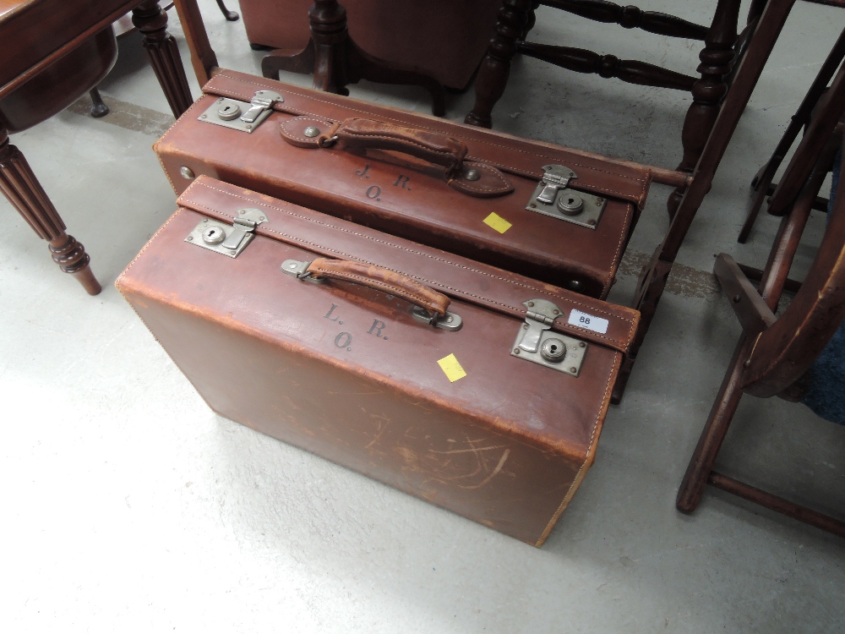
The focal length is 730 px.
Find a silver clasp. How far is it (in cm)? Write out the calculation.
Pixel: (227, 233)
Endpoints: (185, 241), (266, 221)
Size in the image = √((266 - 185)² + (241 - 221)²) = 83 px
Physical size ≈ 9.0 cm
Depth = focal length × physical size / size in the image = 730 × 9.0 / 83 = 79.2 cm
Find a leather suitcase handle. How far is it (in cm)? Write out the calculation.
Pixel: (401, 141)
Endpoints: (322, 138), (466, 155)
Size in the image = √((466 - 322)² + (155 - 138)²) = 145 px
Physical size ≈ 15.8 cm
Depth = focal length × physical size / size in the image = 730 × 15.8 / 145 = 79.5 cm
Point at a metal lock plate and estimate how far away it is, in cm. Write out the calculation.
Pixel: (242, 111)
Endpoints: (200, 120), (284, 100)
Size in the image = √((284 - 200)² + (120 - 100)²) = 86 px
Physical size ≈ 10.5 cm
Depth = focal length × physical size / size in the image = 730 × 10.5 / 86 = 89.1 cm
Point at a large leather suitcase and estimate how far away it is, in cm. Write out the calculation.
Pixel: (383, 354)
Endpoints: (138, 257), (598, 434)
Size in the image = √((598 - 138)² + (434 - 257)²) = 493 px
Physical size ≈ 49.9 cm
Depth = focal length × physical size / size in the image = 730 × 49.9 / 493 = 73.9 cm
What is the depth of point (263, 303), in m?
0.739
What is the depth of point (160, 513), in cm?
89.6
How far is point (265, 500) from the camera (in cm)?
90.8
